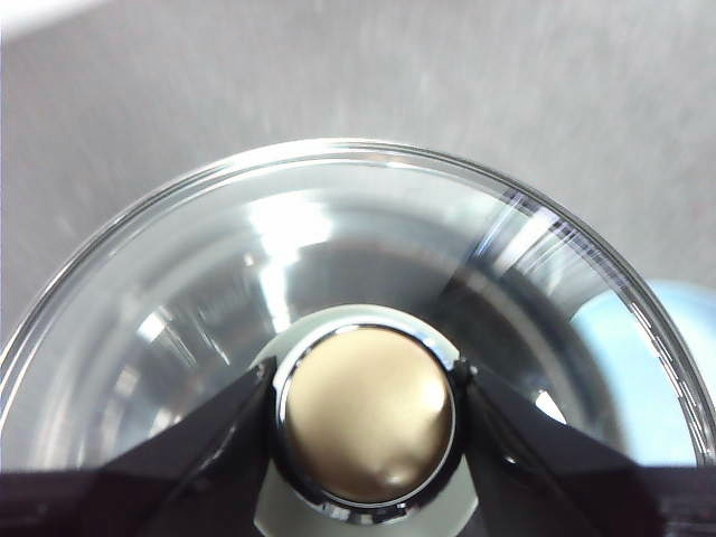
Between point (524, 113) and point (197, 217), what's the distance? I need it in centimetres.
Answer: 39.0 centimetres
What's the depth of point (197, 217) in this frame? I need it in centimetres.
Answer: 19.6 centimetres
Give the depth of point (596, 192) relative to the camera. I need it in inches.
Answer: 17.7 inches
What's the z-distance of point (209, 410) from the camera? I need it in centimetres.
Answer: 10.0 centimetres
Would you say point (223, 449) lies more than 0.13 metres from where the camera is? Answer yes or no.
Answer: no
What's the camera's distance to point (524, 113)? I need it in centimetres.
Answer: 49.2 centimetres
